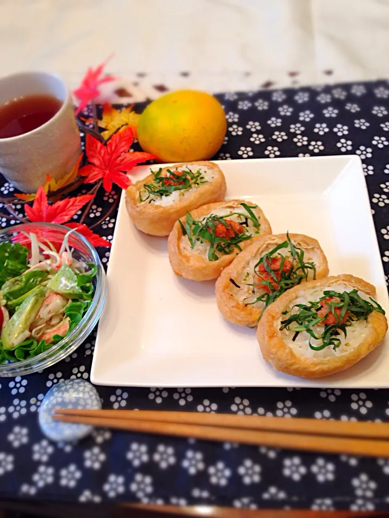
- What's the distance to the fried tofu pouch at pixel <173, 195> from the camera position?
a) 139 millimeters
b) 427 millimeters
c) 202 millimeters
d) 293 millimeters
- b
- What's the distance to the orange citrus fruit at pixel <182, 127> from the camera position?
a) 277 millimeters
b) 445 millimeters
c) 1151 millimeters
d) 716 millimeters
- b
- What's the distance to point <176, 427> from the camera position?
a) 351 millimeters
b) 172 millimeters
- a
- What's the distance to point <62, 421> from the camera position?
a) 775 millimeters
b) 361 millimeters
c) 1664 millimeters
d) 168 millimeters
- b
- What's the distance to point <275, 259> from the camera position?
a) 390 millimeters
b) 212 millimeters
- a
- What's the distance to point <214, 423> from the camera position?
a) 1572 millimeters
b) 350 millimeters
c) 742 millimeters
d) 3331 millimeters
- b
